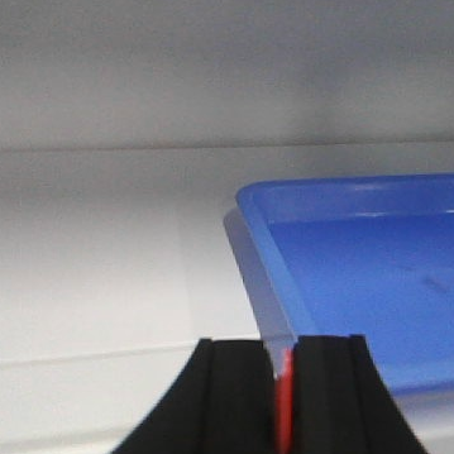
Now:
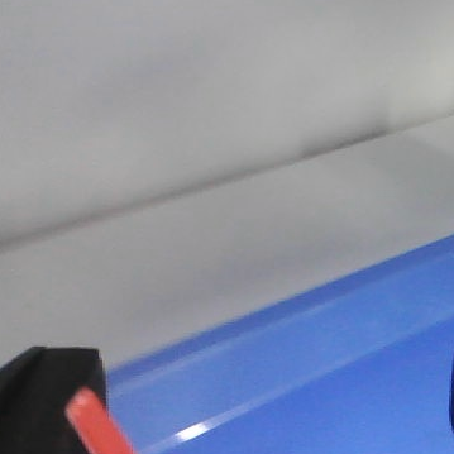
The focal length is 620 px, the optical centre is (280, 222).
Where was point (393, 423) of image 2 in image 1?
[440, 238]
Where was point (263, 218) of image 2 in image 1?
[387, 163]
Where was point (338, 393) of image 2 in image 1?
[414, 226]
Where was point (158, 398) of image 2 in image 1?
[328, 202]
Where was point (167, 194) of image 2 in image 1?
[330, 144]
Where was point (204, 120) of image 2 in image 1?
[362, 104]
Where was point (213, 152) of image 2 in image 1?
[363, 125]
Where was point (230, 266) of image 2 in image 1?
[364, 178]
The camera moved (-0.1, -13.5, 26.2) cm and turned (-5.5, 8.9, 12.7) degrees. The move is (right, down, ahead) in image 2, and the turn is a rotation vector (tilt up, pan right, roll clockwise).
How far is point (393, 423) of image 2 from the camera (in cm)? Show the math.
In image 1: (440, 238)
Lens distortion: small
With the camera's turn undone = (440, 238) rotated by (5.5, -8.9, -12.7) degrees = (335, 155)
Disparity in y = 155 − 423 = -268 px
Pixels from centre = 155 − 222 = -67 px
Depth = (focal length × move down − pixels from centre × move ahead) / disparity = (620 × (-13.5) − (-67) × 26.2) / (-268) = (-8370 − (-1755.4)) / (-268) = -6614.6 / (-268) = 24.7 cm
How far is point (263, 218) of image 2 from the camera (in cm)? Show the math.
In image 1: (387, 163)
Lens distortion: small
With the camera's turn undone = (387, 163) rotated by (5.5, -8.9, -12.7) degrees = (269, 92)
Disparity in y = 92 − 218 = -126 px
Pixels from centre = 92 − 222 = -130 px
Depth = (focal length × move down − pixels from centre × move ahead) / disparity = (620 × (-13.5) − (-130) × 26.2) / (-126) = (-8370 − (-3406)) / (-126) = -4964 / (-126) = 39.4 cm
